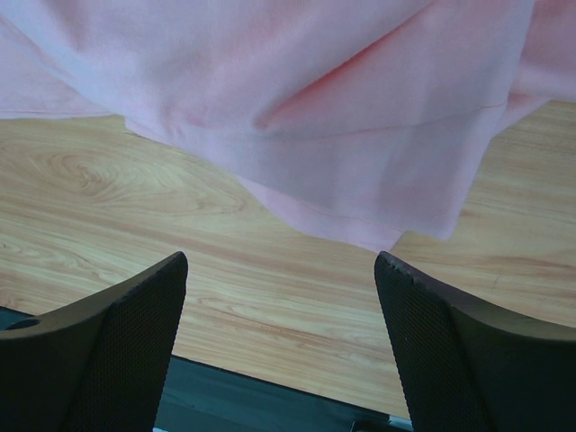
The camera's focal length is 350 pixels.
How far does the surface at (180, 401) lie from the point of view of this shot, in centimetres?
33.0
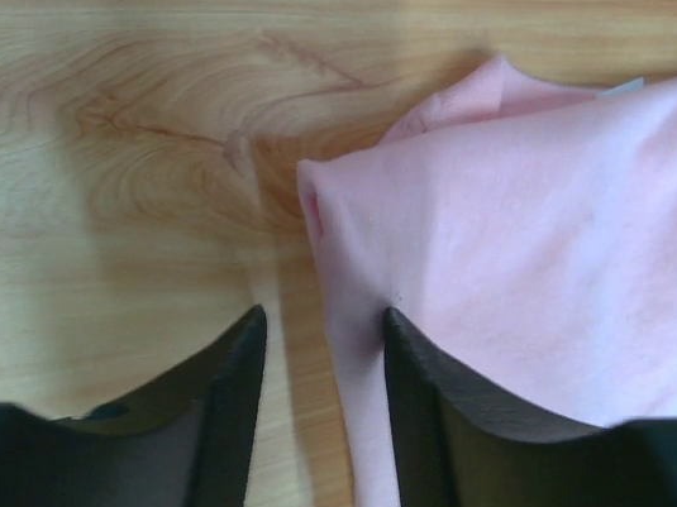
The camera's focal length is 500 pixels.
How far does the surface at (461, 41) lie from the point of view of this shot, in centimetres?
15.1
